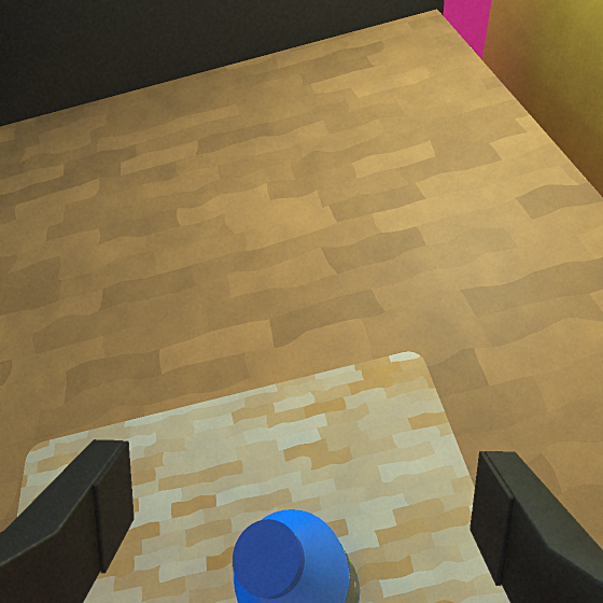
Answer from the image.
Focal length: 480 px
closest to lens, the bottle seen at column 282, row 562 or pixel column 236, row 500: The bottle seen at column 282, row 562
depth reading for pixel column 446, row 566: 14.1 inches
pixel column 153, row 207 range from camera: 25.3 inches
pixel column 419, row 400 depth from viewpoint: 17.1 inches
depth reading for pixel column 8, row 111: 31.8 inches
